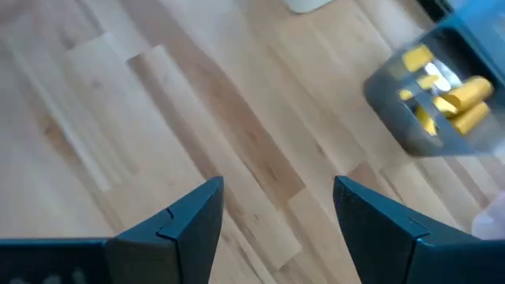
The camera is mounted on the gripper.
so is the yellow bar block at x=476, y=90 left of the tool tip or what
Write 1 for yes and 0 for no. 0
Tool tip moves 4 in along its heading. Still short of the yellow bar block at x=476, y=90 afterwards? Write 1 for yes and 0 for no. 1
